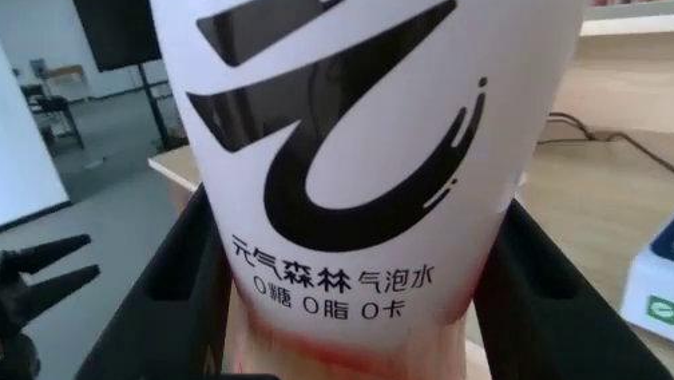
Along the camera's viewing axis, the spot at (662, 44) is 0.599 meters out.
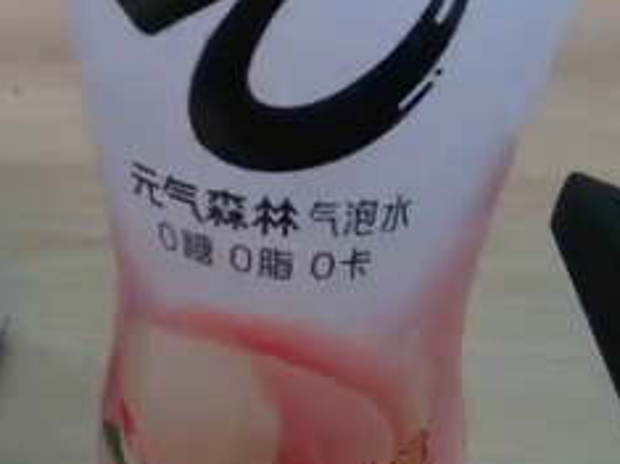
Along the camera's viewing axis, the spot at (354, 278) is 0.107 meters out.
